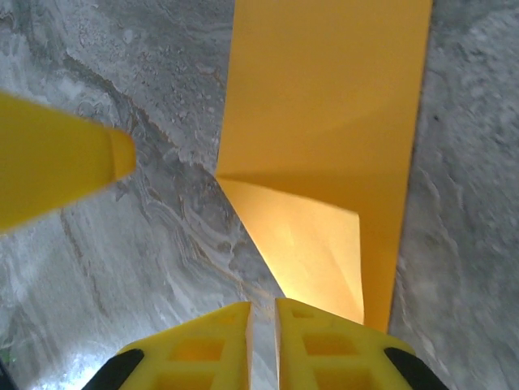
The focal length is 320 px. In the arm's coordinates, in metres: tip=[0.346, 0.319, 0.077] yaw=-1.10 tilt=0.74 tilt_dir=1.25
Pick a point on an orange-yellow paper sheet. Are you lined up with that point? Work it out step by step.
Orange-yellow paper sheet: pixel (325, 73)
Where the gripper would land if lowered straight down: (330, 281)
Gap right in the image ≈ 0.002 m
Gap up in the image ≈ 0.093 m
Image right, in the arm's axes = (cos(yaw), sin(yaw)) = (cos(-1.10), sin(-1.10)) = (0.454, -0.891)
Image up, in the arm's axes = (-sin(yaw), cos(yaw)) = (0.891, 0.454)
Move = gap right × image right + gap up × image up = 0.002 × (0.454, -0.891) + 0.093 × (0.891, 0.454) = (0.084, 0.040) m
New position = tip + move = (0.346, 0.319) + (0.084, 0.040) = (0.430, 0.359) m
Length of the move = √(0.084² + 0.040²) = 0.093 m
Lined up (within 0.02 m)? 0.093 ≥ 0.02, so no
